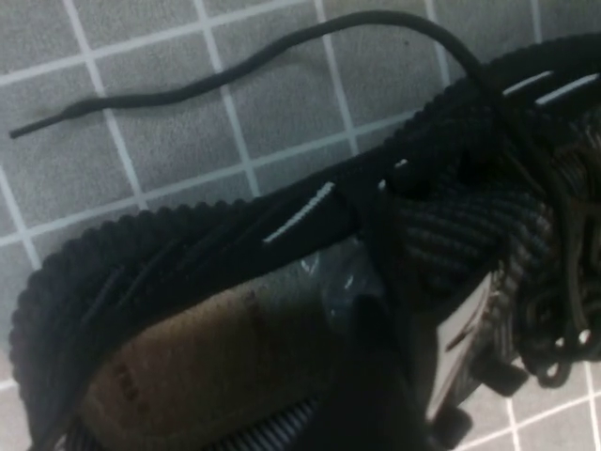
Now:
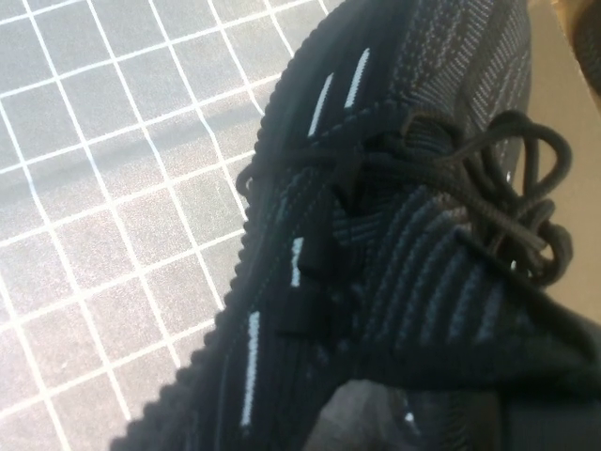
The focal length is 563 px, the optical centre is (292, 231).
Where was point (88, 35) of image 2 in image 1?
out of view
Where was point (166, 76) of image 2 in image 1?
out of view
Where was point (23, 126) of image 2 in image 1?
out of view
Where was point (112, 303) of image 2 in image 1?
out of view
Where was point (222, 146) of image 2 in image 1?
out of view
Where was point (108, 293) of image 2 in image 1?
out of view
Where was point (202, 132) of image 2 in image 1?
out of view
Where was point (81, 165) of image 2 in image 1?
out of view
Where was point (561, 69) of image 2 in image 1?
out of view
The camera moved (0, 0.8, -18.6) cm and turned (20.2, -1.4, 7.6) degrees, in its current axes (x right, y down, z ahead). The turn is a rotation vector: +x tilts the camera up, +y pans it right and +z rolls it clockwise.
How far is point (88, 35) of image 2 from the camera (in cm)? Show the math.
Match in image 1: out of view, so can't triangulate
Depth by eye ≈ 38.5 cm
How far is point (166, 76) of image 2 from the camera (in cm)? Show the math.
Match in image 1: out of view, so can't triangulate
Depth by eye ≈ 39.1 cm
